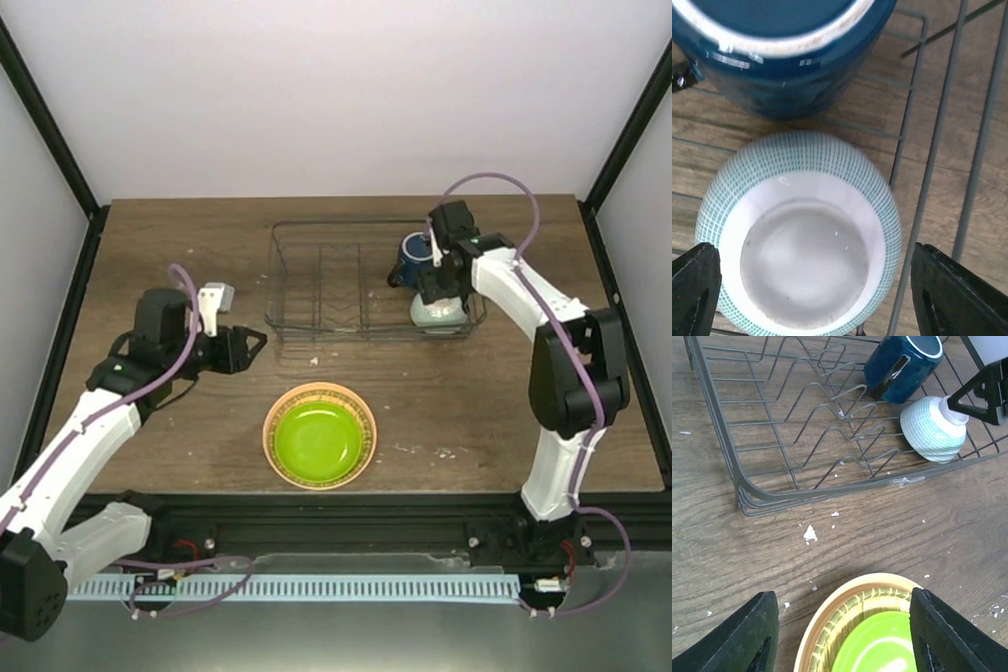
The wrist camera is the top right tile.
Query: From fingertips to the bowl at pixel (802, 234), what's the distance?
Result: 1.6 cm
